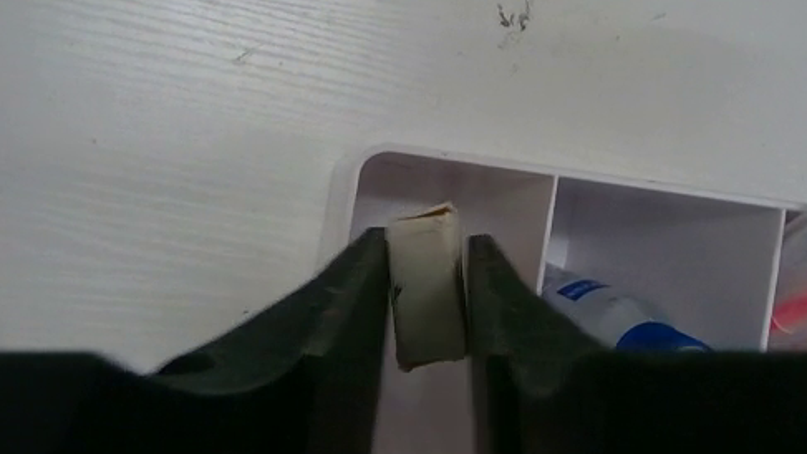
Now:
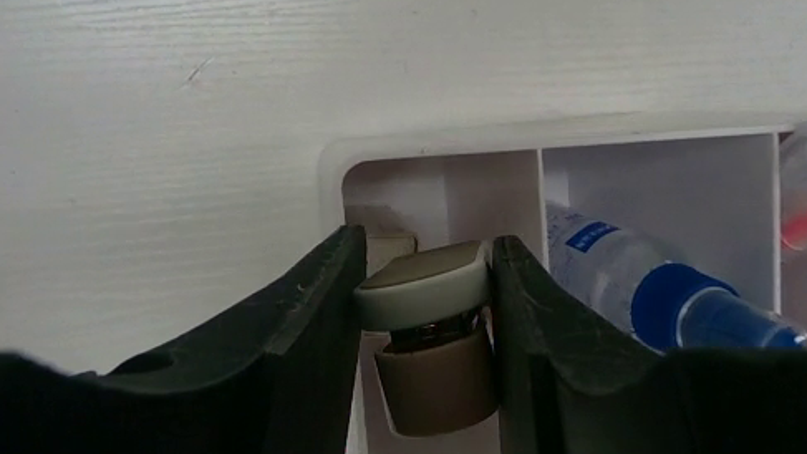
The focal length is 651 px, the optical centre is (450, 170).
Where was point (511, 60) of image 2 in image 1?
[538, 121]
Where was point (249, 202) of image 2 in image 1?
[259, 189]
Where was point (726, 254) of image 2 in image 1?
[715, 325]
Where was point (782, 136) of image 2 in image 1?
[790, 215]
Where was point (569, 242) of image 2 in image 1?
[560, 291]
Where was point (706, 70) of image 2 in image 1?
[720, 179]
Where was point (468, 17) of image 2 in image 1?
[507, 71]
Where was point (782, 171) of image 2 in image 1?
[784, 249]
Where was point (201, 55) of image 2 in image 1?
[254, 40]
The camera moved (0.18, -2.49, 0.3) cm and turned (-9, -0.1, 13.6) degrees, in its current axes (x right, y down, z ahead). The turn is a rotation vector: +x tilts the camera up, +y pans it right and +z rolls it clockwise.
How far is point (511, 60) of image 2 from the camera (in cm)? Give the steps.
Same point in image 1: (538, 121)
Lens distortion: small
Corrected for the turn = (538, 121) rotated by (9, 0.1, -13.6) degrees = (515, -3)
Shift in y = -3 − 60 = -63 px
Pixels from centre = -3 − 170 = -173 px
Depth = (focal length × move down − pixels from centre × move ahead) ÷ shift = (651 × (-2.49) − (-173) × 0.3) ÷ (-63) = (-1620.99 − (-51.9)) ÷ (-63) = -1569.09 ÷ (-63) = 24.9 cm
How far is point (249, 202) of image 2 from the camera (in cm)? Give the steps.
Same point in image 1: (259, 189)
Lens distortion: small
Corrected for the turn = (259, 189) rotated by (9, 0.1, -13.6) degrees = (258, 132)
Shift in y = 132 − 202 = -70 px
Pixels from centre = 132 − 170 = -38 px
Depth = (focal length × move down − pixels from centre × move ahead) ÷ shift = (651 × (-2.49) − (-38) × 0.3) ÷ (-70) = (-1620.99 − (-11.4)) ÷ (-70) = -1609.59 ÷ (-70) = 23.0 cm
